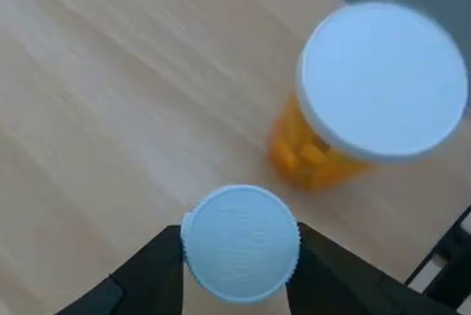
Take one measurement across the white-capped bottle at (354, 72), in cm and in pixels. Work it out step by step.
Actual span ≈ 4.3 cm
Endpoints: (334, 12), (384, 161)
Apparent span = √((384 − 334)² + (161 − 12)²) = 157 px
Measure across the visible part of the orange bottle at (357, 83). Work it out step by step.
Actual span ≈ 4.2 cm
Endpoints: (333, 13), (384, 161)
Apparent span = √((384 − 333)² + (161 − 13)²) = 157 px
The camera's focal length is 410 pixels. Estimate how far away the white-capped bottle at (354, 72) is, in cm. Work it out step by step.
Depth = focal length × actual span / apparent span = 410 × 4.3 / 157 = 11.2 cm
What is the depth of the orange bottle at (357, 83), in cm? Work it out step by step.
Depth = focal length × actual span / apparent span = 410 × 4.2 / 157 = 11.0 cm
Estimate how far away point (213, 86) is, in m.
0.178
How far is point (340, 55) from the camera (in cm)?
11.0
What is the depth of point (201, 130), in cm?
17.4
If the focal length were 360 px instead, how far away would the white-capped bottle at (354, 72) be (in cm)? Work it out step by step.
Depth = focal length × actual span / apparent span = 360 × 4.3 / 157 = 9.9 cm
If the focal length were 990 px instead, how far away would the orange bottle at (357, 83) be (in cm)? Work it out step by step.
Depth = focal length × actual span / apparent span = 990 × 4.2 / 157 = 26.5 cm
